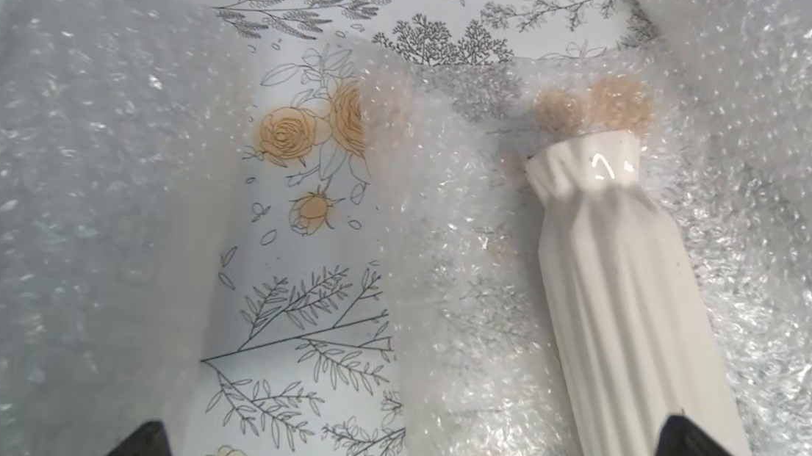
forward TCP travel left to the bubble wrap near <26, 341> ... 3.6 centimeters.
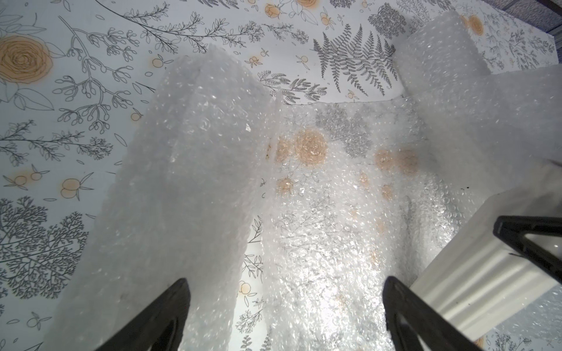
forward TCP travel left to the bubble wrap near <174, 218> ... 2.5 centimeters.
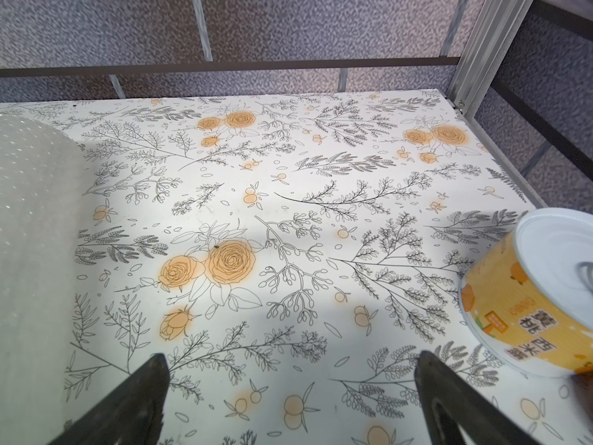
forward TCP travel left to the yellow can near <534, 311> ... 3.6 centimeters.
